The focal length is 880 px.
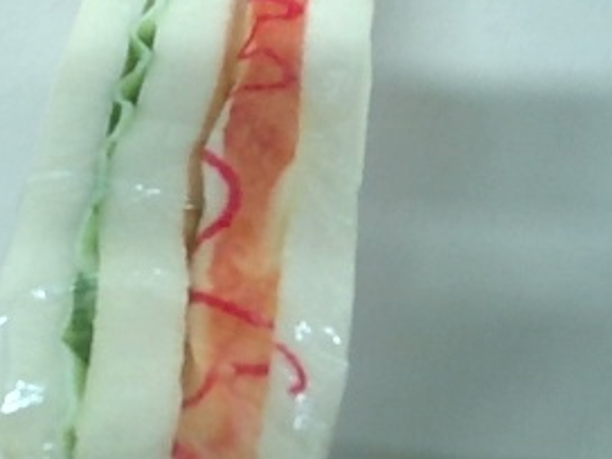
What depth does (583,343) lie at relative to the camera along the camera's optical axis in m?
0.231

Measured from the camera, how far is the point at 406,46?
207 mm

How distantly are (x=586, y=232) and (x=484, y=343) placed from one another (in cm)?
3.8

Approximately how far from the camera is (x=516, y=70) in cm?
20.9

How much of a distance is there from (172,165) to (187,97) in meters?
0.012

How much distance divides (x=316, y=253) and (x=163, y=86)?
32 mm

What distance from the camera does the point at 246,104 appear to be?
0.121m

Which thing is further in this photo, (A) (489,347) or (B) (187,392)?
(A) (489,347)

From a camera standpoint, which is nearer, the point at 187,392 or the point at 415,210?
the point at 187,392

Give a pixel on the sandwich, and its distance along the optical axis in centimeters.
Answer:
(181, 329), 10.5 centimeters

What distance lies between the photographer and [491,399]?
23.7cm

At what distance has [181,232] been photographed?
0.362 feet

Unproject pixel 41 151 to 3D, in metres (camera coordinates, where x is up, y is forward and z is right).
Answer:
(0.011, 0.116, -0.036)

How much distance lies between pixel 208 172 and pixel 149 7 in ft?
0.103

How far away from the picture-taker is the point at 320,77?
0.126 meters

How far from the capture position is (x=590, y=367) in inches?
9.20

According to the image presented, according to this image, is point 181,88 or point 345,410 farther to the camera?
point 345,410

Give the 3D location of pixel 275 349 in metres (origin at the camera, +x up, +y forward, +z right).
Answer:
(-0.015, 0.107, -0.004)
